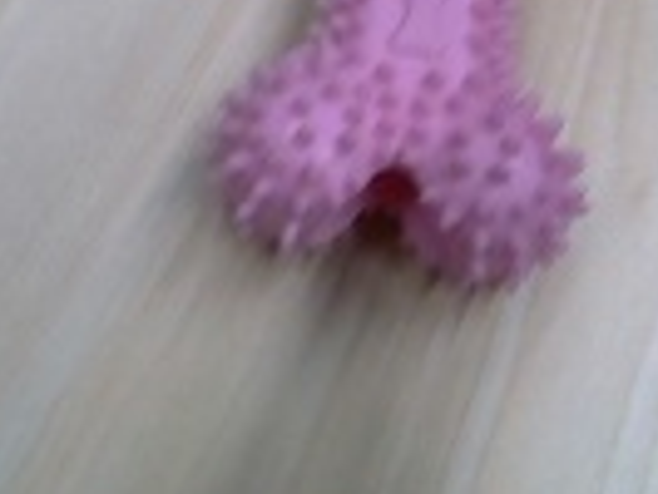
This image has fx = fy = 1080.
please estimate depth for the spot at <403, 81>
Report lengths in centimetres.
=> 16.6 cm
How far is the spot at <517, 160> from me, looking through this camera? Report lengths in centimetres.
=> 16.2 cm
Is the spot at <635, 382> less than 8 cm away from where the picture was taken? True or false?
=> false
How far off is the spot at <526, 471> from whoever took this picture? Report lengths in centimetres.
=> 17.8 cm
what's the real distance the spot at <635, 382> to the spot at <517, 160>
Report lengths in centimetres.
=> 4.8 cm
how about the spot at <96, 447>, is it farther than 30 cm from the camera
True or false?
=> false
